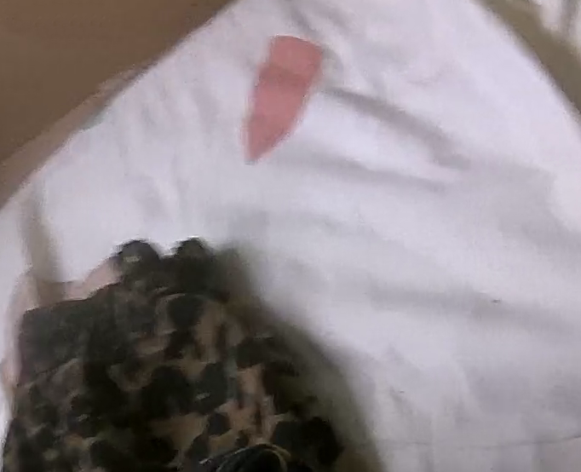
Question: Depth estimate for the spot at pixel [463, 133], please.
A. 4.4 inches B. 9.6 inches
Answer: B

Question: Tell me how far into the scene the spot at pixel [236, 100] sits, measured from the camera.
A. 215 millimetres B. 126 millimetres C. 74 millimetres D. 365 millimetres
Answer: D

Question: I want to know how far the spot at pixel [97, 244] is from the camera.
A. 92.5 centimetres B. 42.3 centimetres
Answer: B

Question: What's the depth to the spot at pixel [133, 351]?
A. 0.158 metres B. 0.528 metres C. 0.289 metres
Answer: C

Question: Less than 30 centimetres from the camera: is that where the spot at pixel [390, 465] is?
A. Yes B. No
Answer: A

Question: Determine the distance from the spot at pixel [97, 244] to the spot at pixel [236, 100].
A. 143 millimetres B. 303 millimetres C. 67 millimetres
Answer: A

